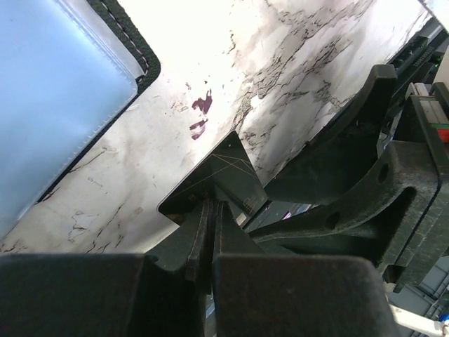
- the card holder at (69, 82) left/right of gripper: left
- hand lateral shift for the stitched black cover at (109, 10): left 23 mm
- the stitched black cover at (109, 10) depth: 70 mm
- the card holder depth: 69 mm
